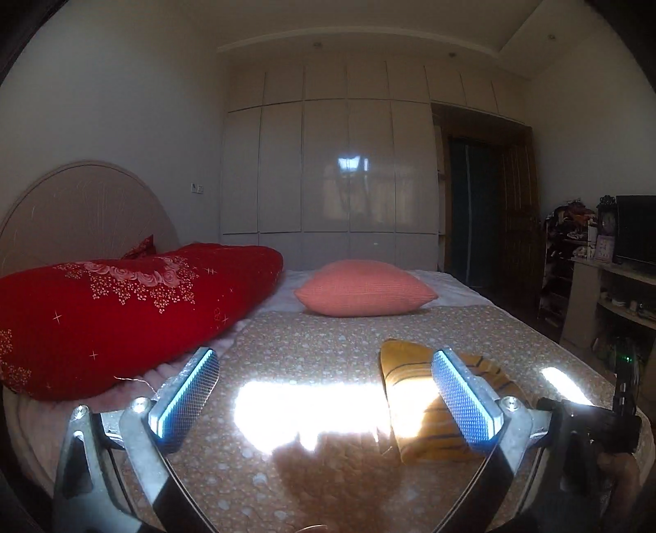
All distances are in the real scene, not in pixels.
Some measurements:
The distance of the point at (301,311) from the point at (442,250) is about 242 centimeters.
distance from the point at (264,152) to the point at (211,82) is roughly 95 centimeters
The photo places the point at (211,82) at a depth of 170 centimeters.
